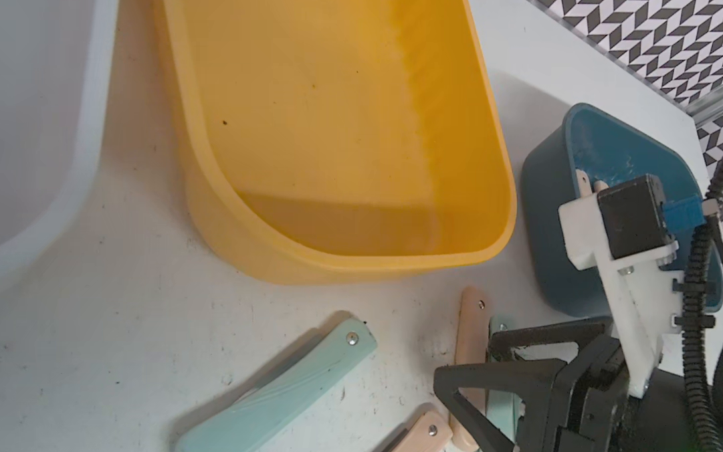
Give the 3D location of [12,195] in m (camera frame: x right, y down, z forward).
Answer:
(-0.124, -0.008, 0.218)

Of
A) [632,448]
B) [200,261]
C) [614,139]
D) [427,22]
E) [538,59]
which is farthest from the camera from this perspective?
[538,59]

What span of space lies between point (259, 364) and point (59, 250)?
0.086 meters

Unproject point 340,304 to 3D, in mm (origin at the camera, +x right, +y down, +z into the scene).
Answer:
(-9, 42, 261)

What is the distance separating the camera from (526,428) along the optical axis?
0.188 m

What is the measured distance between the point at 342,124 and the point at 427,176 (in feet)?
0.202

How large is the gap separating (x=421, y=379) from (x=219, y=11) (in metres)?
0.220

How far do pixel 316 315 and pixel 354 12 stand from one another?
0.196 meters

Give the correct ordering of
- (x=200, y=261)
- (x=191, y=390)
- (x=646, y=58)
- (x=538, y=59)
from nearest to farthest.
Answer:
(x=191, y=390)
(x=200, y=261)
(x=538, y=59)
(x=646, y=58)

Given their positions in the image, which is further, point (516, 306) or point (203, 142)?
point (516, 306)

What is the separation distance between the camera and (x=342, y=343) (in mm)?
247

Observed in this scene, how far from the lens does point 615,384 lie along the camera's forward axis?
17.2 cm

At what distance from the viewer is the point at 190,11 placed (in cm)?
27.7

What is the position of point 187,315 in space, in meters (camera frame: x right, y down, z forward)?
(-0.072, 0.039, 0.227)

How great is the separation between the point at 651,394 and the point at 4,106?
0.290m

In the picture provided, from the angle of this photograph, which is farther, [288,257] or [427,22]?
[427,22]

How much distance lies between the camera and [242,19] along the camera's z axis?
0.948ft

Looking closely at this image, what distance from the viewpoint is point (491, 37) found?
16.43 inches

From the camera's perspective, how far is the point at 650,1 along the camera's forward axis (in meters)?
0.500

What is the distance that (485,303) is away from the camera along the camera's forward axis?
0.302 m

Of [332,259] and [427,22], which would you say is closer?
[332,259]

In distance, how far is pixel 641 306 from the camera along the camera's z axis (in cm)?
18.2

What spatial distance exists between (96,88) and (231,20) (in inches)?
5.01
